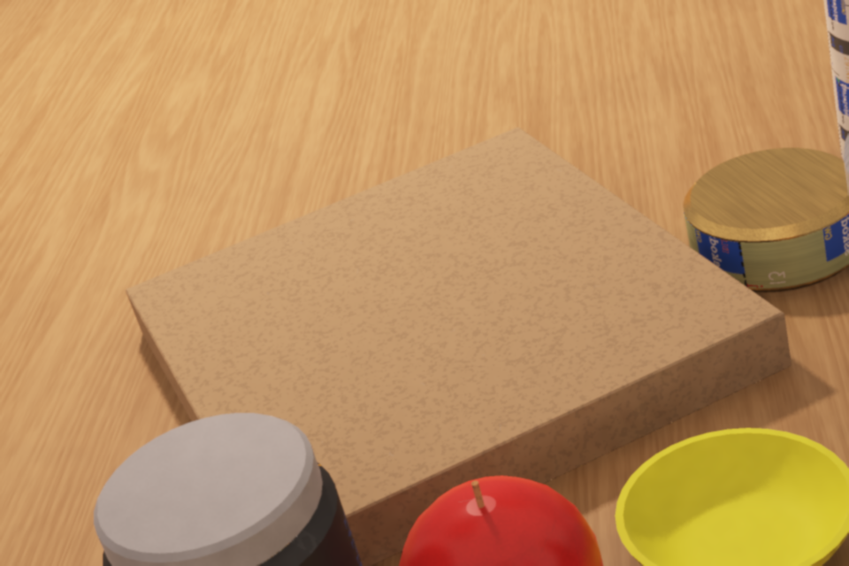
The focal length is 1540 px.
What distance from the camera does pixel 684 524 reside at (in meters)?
0.595

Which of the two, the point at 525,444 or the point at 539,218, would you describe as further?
the point at 539,218

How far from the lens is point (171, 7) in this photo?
50.94 inches

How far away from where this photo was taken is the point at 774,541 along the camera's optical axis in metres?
0.576

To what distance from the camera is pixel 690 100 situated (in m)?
0.915

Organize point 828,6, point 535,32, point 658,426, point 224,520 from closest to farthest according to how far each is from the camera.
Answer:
point 224,520 < point 658,426 < point 828,6 < point 535,32

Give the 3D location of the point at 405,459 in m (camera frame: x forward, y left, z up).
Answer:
(0.632, 0.008, -0.072)

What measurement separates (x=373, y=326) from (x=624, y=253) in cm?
12.3

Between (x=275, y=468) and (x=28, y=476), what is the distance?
0.912ft

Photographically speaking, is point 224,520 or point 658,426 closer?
point 224,520

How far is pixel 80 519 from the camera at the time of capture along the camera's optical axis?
70.0cm

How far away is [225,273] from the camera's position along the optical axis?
0.806m

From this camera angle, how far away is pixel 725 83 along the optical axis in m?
0.923

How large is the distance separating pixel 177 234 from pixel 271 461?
1.437ft

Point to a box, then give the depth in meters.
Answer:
[459, 331], 0.705 meters

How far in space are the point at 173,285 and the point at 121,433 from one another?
0.093m

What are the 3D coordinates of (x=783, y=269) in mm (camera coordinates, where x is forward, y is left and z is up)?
(711, -166, 6)

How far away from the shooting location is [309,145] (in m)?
0.990
